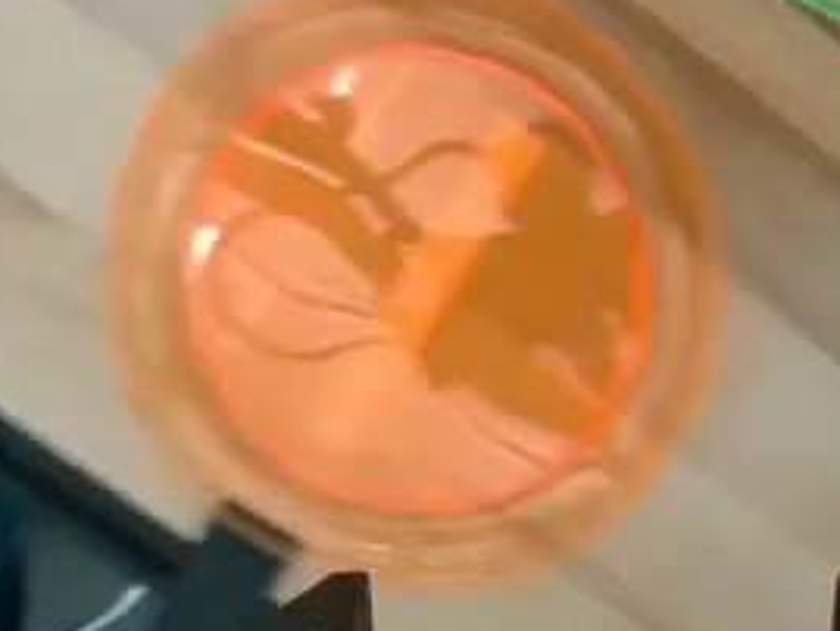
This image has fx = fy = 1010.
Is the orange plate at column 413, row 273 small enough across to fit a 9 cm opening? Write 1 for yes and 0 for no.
0
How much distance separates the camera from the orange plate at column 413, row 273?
0.249 m
